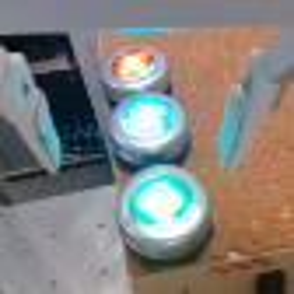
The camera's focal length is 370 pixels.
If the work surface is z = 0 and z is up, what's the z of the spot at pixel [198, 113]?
approximately 0.0 inches
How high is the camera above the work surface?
approximately 10.2 inches
